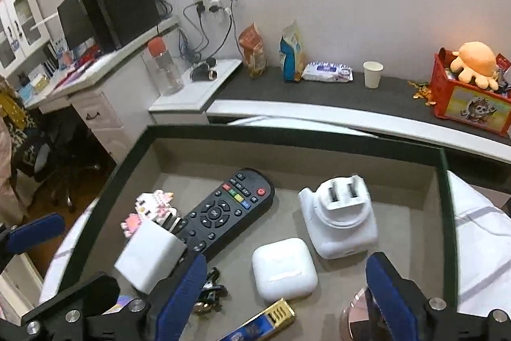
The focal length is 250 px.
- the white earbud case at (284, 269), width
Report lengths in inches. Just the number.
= 1.7
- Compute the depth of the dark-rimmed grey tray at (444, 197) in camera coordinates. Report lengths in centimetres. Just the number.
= 14.9
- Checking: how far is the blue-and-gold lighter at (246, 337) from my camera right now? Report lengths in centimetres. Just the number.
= 13.8
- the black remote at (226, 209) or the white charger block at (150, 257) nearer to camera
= white charger block
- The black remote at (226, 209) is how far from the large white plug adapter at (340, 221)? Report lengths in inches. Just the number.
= 3.8
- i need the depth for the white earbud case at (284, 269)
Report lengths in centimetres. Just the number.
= 16.3
